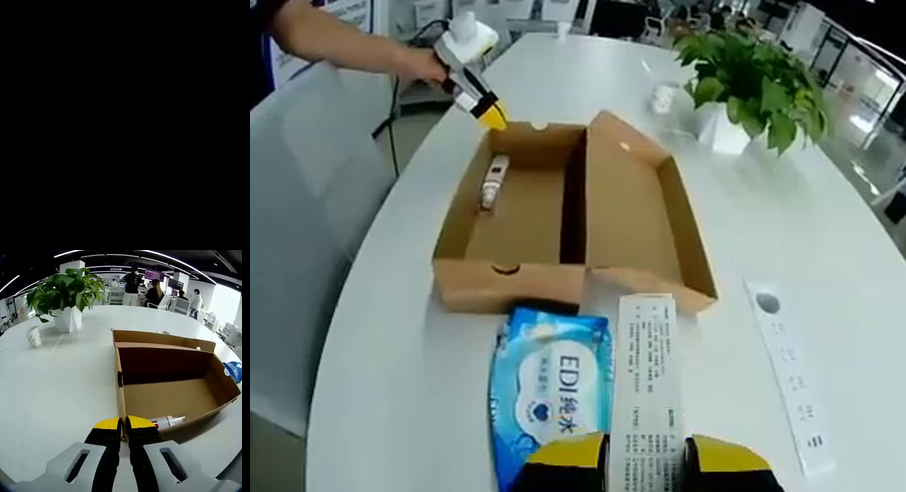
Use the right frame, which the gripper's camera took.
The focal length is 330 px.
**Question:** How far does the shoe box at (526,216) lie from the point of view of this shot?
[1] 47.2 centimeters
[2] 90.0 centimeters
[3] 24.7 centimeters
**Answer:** 1

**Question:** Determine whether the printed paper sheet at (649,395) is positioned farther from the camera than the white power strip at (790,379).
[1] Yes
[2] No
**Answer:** 2

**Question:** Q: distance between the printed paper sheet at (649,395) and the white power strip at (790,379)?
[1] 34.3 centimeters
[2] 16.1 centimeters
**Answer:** 1

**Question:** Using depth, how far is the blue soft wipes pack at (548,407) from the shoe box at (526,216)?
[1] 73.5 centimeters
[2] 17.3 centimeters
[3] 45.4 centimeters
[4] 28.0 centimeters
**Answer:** 4

